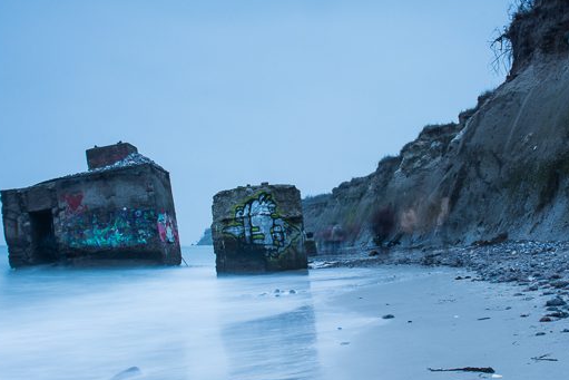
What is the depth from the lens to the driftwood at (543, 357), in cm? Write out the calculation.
Opposite edges: (531, 359), (558, 359)
Physical size parallel to the image plane ~ 13.1 cm
Size in pixels = 558 - 531 = 27 px
Focal length ~ 600 px
Distance from the camera = focal length * physical size / size in pixels = 600 * 13.1 / 27 = 291.1 cm
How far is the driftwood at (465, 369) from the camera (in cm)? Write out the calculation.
Opposite edges: (427, 369), (495, 370)
Physical size parallel to the image plane ~ 31.5 cm
Size in pixels = sqrt((495 - 427)**2 + (370 - 369)**2) = 68 px
Distance from the camera = focal length * physical size / size in pixels = 600 * 31.5 / 68 = 277.9 cm
